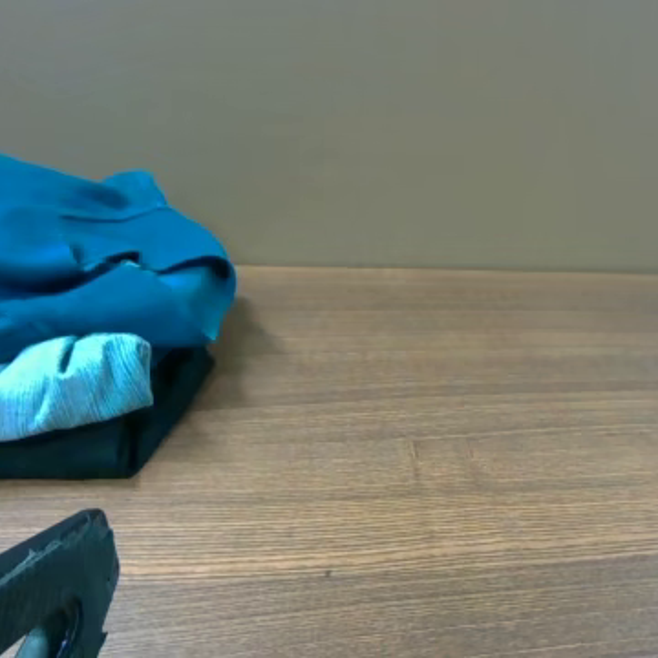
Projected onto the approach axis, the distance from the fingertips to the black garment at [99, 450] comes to one hundred ninety-three millimetres.
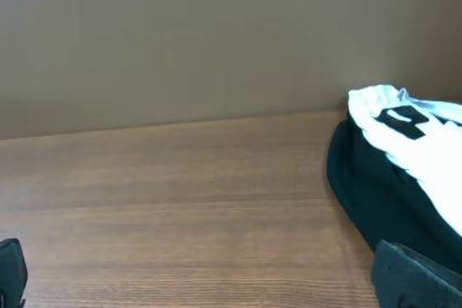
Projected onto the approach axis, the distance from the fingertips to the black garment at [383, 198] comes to two hundred thirty-eight millimetres.
